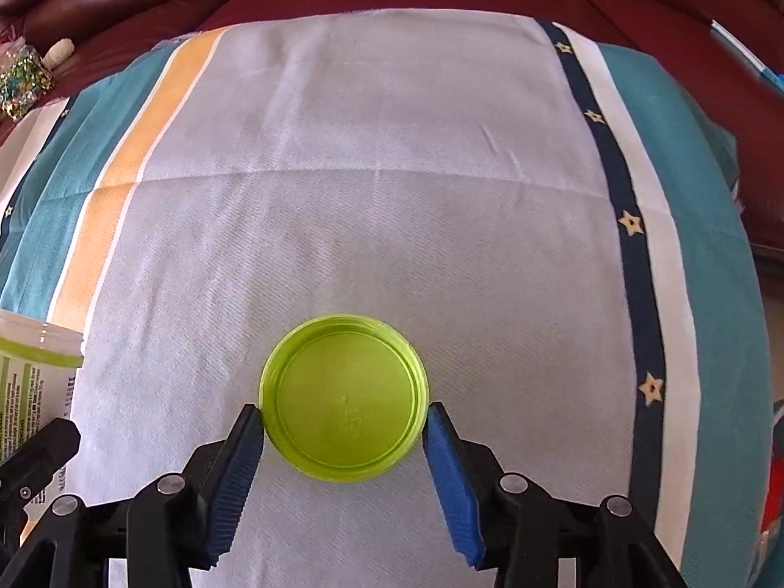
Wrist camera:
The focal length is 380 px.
- How far is the lid seen at column 343, row 384 from where the picture was taken (mm)?
= 126
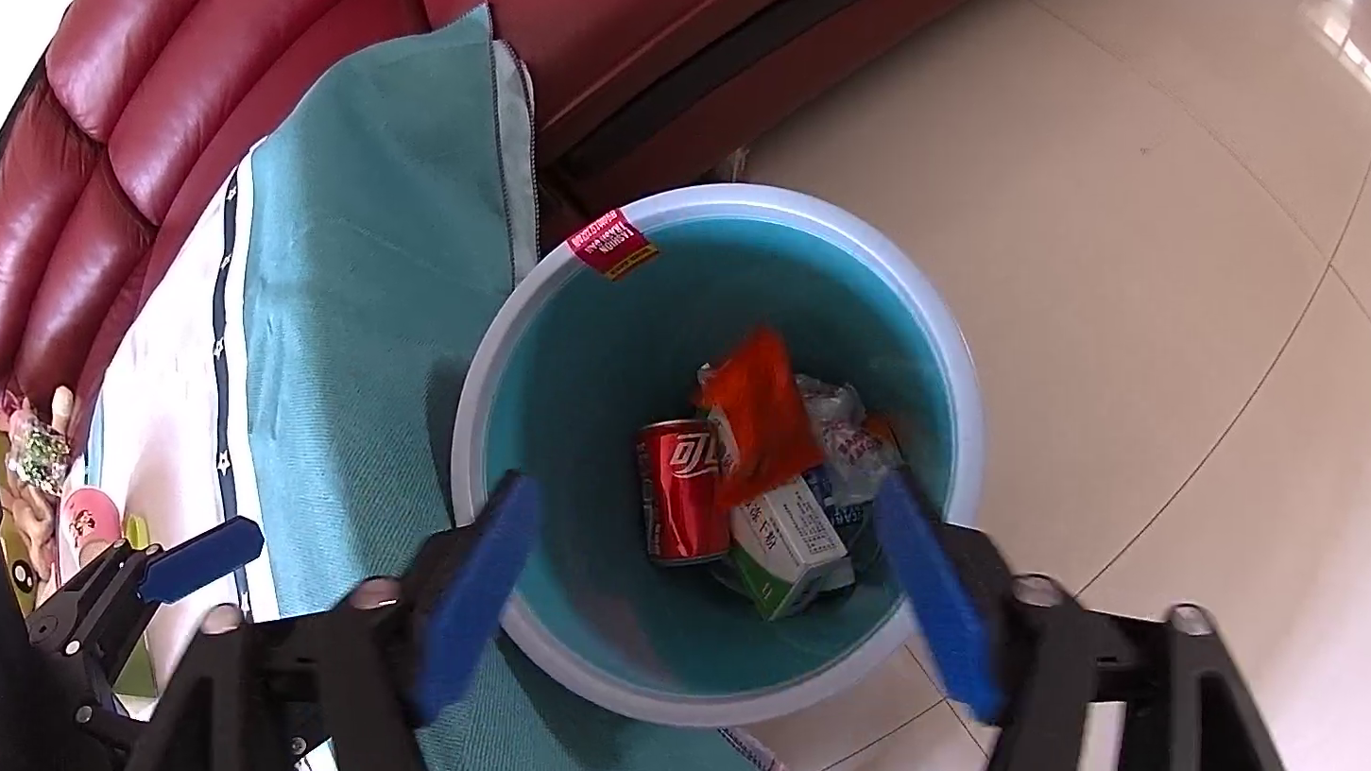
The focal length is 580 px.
- How far is the red soda can from where the picture was taken (mm)?
= 362
